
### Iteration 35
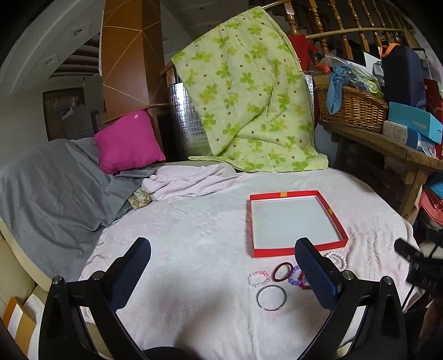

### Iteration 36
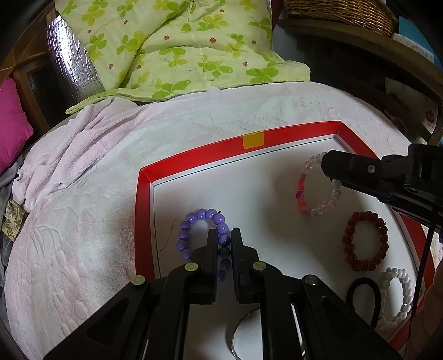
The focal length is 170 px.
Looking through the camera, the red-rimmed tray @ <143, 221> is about 13.7 cm away.
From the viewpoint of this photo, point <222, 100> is 32.0 cm away.
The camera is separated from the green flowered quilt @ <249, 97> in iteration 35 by 93.8 cm.
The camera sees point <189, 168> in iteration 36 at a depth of 18.0 cm.
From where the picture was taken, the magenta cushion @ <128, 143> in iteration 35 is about 81.3 cm away.
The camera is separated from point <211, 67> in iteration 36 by 43.5 cm.
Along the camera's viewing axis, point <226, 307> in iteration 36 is 10.3 cm out.
